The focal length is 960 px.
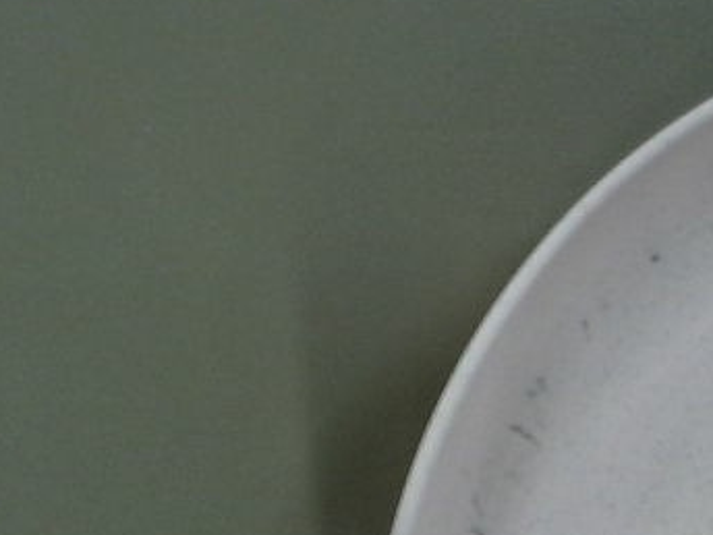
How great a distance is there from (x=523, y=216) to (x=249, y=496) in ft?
0.239

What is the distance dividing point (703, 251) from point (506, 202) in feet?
0.118

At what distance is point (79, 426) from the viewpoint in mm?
169

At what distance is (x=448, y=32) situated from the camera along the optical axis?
0.183 metres

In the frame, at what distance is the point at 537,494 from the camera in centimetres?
16.7

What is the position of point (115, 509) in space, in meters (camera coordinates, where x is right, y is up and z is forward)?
(-0.043, -0.043, 0.169)

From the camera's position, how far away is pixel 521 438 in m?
0.164

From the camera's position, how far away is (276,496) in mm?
174

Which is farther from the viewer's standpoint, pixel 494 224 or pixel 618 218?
pixel 494 224

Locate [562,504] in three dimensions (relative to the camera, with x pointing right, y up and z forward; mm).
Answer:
(36, -41, 169)

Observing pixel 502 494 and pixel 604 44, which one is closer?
pixel 502 494

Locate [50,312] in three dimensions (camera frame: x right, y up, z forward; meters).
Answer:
(-0.054, -0.008, 0.169)

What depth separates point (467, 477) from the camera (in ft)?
0.524

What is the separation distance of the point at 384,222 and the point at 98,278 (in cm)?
5.3

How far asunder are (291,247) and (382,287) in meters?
0.018

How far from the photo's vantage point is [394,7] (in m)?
0.181

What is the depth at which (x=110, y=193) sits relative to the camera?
171 millimetres

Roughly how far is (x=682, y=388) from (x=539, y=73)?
0.064 meters

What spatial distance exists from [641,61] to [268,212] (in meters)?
0.078

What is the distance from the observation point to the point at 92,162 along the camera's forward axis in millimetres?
171
